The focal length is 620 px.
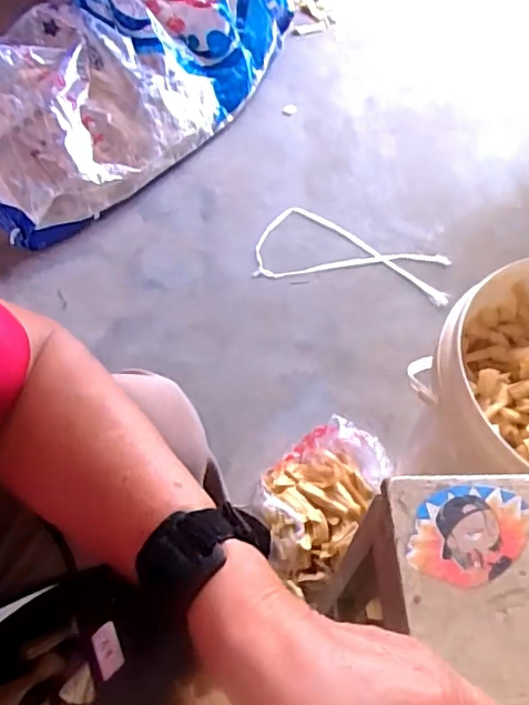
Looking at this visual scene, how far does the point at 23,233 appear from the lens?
1042 mm

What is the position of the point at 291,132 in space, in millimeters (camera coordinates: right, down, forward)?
(56, -459, 1298)

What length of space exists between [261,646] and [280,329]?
2.663 feet

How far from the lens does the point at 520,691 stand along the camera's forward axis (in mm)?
353

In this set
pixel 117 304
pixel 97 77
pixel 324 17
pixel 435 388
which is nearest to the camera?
pixel 435 388

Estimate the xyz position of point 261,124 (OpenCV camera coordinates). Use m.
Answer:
(-0.006, -0.484, 1.323)

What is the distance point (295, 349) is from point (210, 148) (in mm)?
487

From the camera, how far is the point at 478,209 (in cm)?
118.5

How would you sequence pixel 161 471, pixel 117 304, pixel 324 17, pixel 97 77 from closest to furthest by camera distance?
1. pixel 161 471
2. pixel 117 304
3. pixel 97 77
4. pixel 324 17

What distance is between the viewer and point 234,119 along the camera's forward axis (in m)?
1.303

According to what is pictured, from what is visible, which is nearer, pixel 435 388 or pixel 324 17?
pixel 435 388

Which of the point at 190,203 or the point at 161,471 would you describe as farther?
the point at 190,203

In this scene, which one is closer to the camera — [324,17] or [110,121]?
[110,121]

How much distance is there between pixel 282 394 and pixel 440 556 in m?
0.583

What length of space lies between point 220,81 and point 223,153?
15.8cm

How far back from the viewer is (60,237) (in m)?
1.107

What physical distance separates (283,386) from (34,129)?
611 mm

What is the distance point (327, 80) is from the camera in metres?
1.397

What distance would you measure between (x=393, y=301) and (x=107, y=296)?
0.482 metres

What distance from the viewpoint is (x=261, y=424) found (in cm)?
92.8

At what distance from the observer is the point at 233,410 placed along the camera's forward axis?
94.2 cm

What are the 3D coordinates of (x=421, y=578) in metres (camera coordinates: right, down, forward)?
(0.098, 0.140, 0.386)

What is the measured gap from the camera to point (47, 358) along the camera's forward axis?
1.135ft
